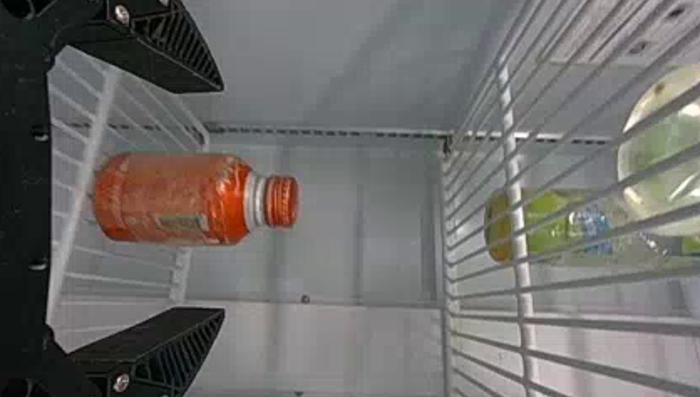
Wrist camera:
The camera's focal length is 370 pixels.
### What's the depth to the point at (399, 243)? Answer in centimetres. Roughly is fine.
About 42 centimetres from the camera.

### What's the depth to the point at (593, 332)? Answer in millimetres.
I'd estimate 370 millimetres.

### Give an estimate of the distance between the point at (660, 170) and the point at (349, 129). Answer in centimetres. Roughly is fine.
32 centimetres or so.

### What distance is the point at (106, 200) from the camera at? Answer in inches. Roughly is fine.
Estimated at 9 inches.

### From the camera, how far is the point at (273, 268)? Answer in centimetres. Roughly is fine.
Looks like 41 centimetres.

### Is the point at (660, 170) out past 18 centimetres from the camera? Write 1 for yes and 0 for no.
0

